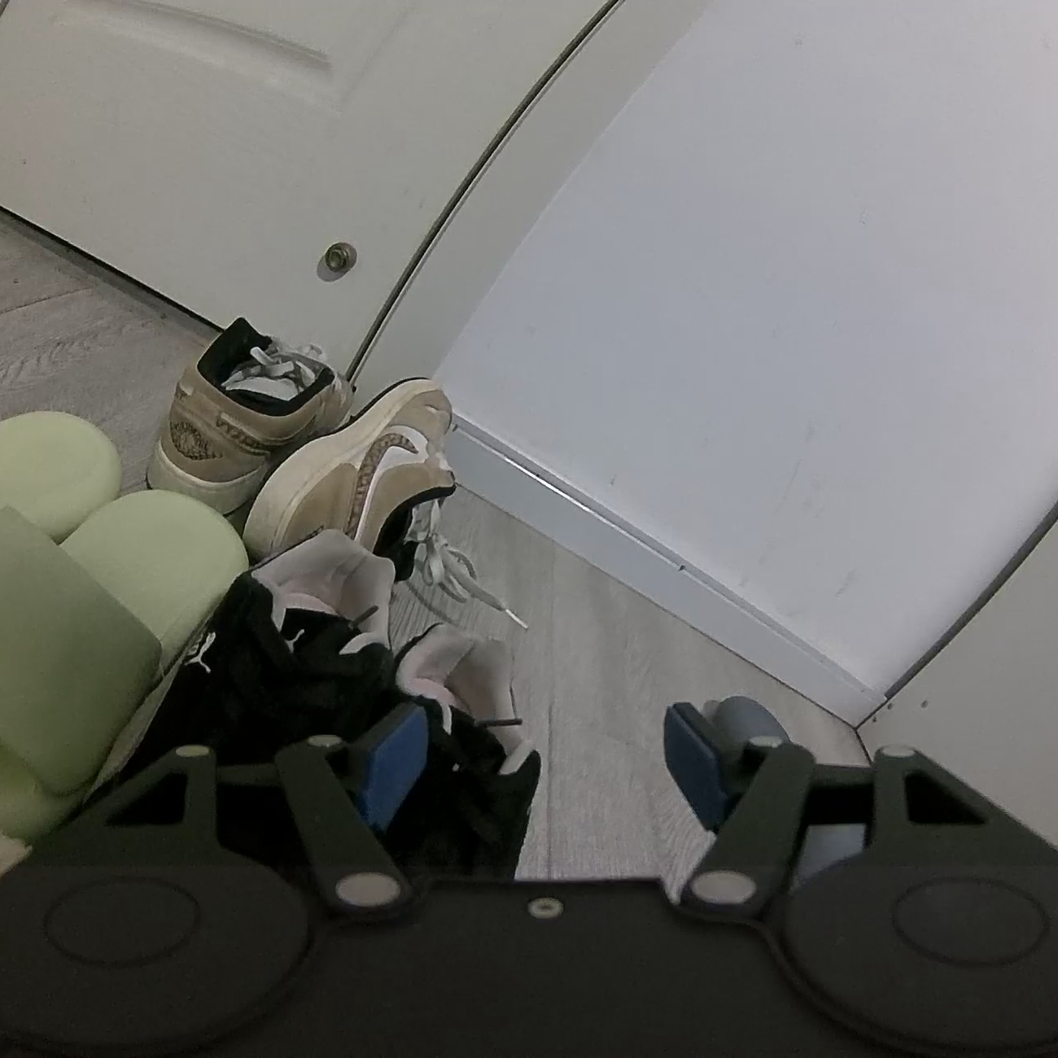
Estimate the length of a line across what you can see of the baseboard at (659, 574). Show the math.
Physical size ≈ 5.6 cm
Edges: (646, 596), (673, 554)
Size in the image = √((673 - 646)² + (596 - 554)²) = 50 px
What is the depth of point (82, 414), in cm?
32.7
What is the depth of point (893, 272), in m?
0.484
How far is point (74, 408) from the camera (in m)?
0.325
